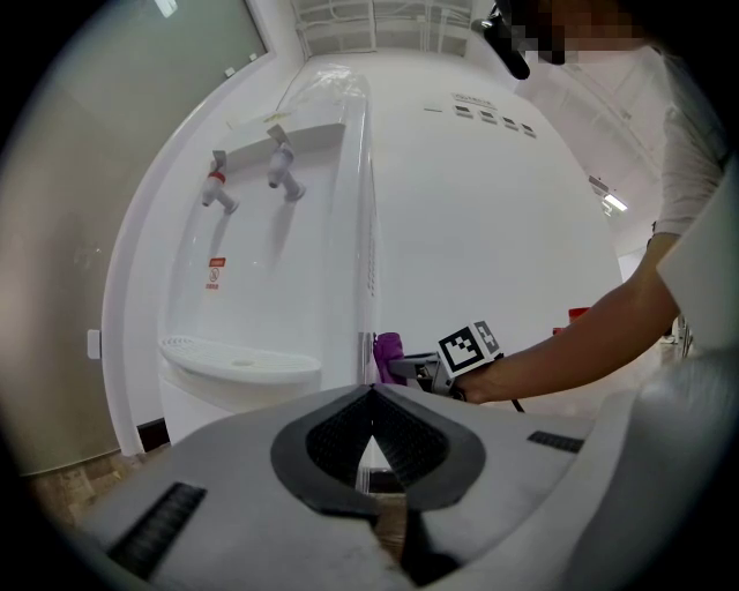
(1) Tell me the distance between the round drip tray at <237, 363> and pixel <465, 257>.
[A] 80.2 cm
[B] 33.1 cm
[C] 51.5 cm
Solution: C
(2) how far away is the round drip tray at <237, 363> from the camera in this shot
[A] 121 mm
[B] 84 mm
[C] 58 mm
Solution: A
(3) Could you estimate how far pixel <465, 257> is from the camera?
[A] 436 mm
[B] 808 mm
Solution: A
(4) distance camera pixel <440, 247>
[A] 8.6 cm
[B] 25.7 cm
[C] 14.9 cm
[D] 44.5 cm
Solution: D
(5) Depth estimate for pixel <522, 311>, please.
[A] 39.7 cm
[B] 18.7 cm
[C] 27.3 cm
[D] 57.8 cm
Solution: A
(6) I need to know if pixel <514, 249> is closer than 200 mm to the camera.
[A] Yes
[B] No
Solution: B
